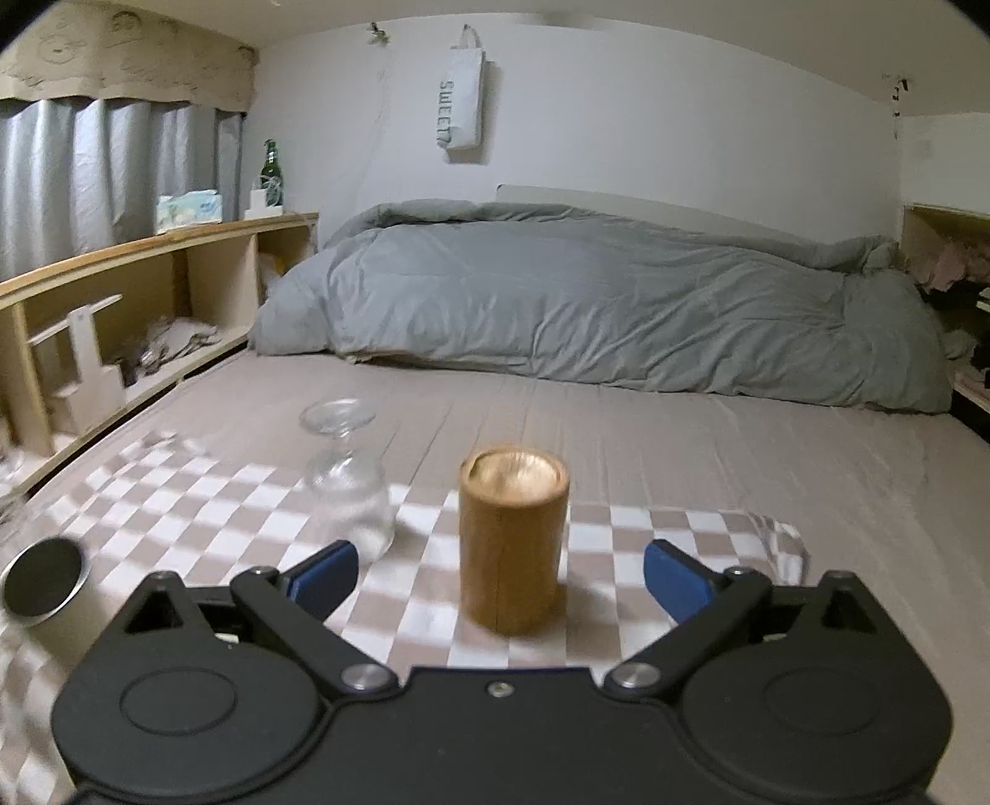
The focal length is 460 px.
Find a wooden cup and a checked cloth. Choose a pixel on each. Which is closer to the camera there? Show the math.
Wooden cup: pixel (512, 546), depth: about 26.6 cm
Checked cloth: pixel (187, 495), depth: about 40.5 cm
Depths: 26.6 < 40.5
Answer: wooden cup
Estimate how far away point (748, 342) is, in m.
0.936
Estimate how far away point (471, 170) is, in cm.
116.4
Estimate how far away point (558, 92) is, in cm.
103.6
